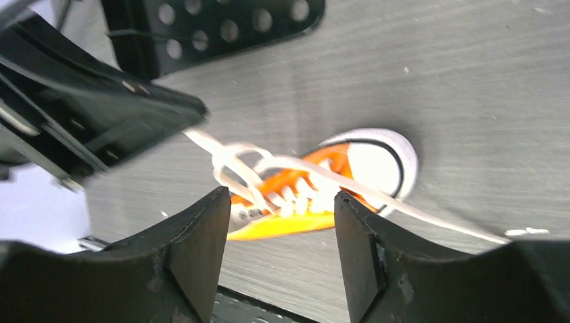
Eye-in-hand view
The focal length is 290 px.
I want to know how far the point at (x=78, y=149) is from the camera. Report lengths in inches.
7.6

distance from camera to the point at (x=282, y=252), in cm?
37.6

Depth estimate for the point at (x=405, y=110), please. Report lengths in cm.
26.7

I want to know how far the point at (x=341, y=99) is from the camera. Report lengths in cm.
30.0

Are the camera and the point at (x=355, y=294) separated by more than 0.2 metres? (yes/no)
No

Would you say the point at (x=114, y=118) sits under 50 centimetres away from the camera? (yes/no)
Yes

